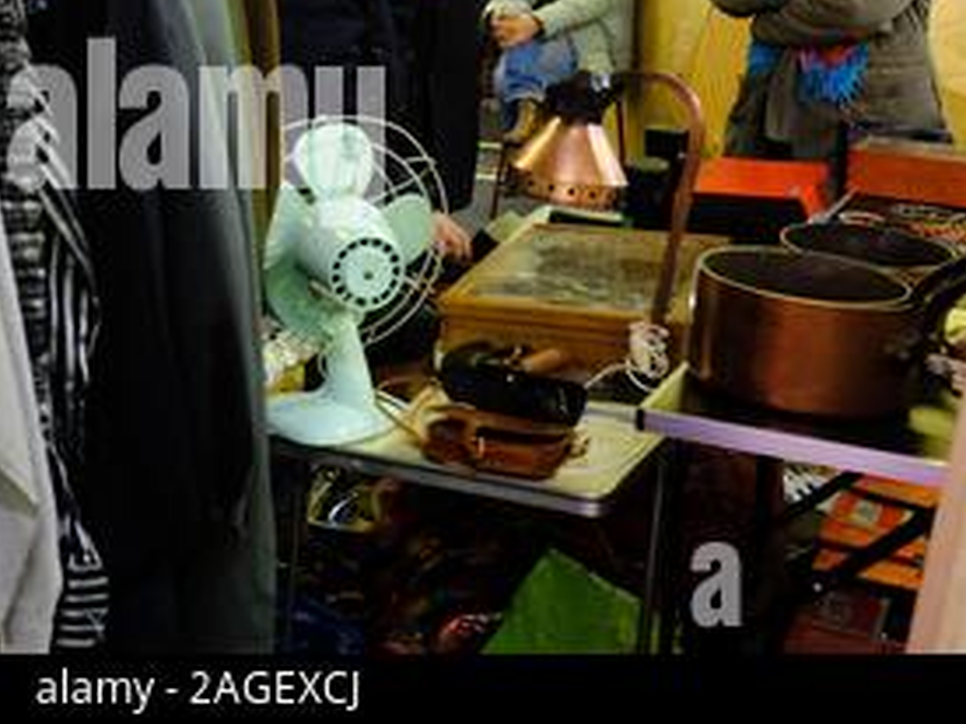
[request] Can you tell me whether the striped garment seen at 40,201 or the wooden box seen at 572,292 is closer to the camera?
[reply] the striped garment
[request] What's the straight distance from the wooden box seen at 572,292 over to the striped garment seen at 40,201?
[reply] ~1.22 metres
